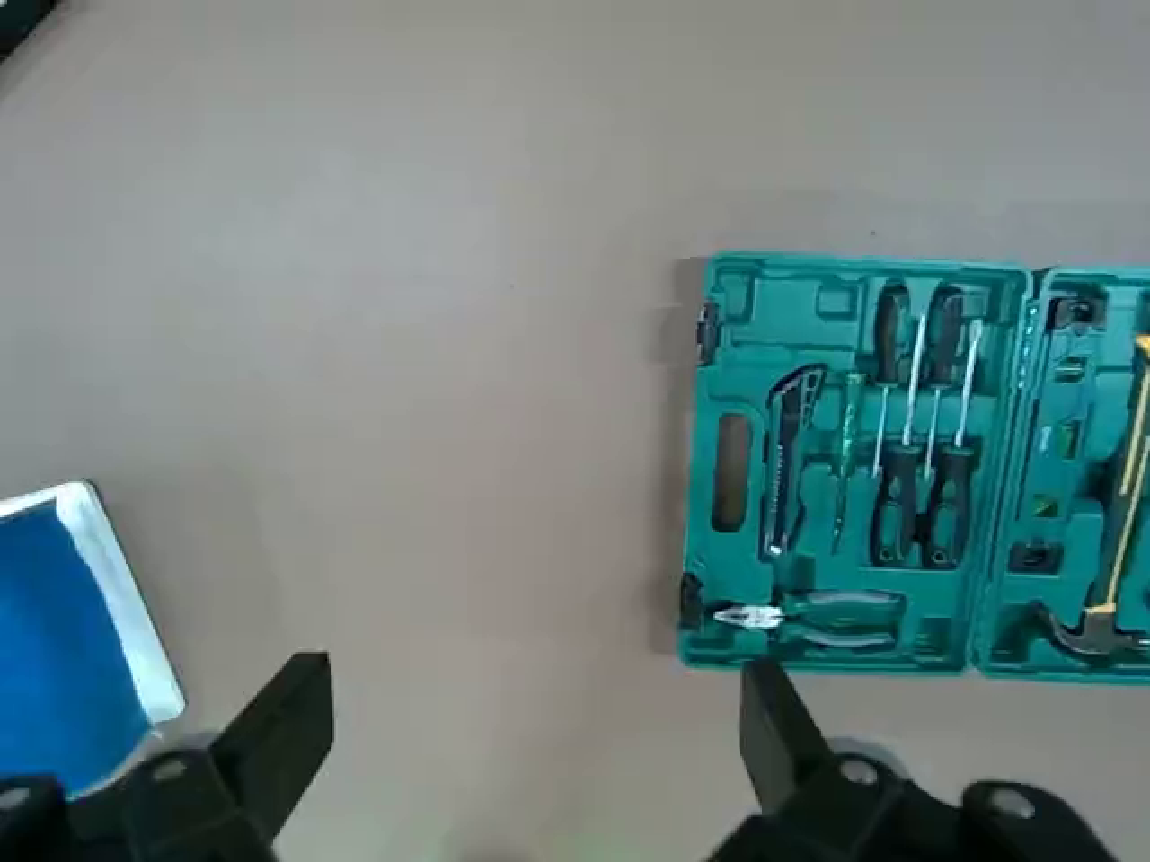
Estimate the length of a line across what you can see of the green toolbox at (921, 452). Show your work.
True size ≈ 35.2 cm
Opposite edges: (913, 672), (929, 261)
Size in the image = √((929 - 913)² + (672 - 261)²) = 411 px
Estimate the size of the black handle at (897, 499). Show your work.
True size ≈ 10.4 cm
Opposite edges: (889, 564), (904, 445)
Size in the image = √((904 - 889)² + (564 - 445)²) = 120 px
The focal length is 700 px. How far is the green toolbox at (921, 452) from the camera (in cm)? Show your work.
Depth = focal length × true size / size in the image = 700 × 35.2 / 411 = 60.0 cm
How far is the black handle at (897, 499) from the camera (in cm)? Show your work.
Depth = focal length × true size / size in the image = 700 × 10.4 / 120 = 60.7 cm
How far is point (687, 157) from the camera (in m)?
0.55
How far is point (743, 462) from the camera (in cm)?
58.5
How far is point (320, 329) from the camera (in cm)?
58.5
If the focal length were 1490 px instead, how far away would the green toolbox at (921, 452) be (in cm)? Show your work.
Depth = focal length × true size / size in the image = 1490 × 35.2 / 411 = 127.6 cm
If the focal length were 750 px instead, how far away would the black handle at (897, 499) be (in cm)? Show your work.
Depth = focal length × true size / size in the image = 750 × 10.4 / 120 = 65.0 cm
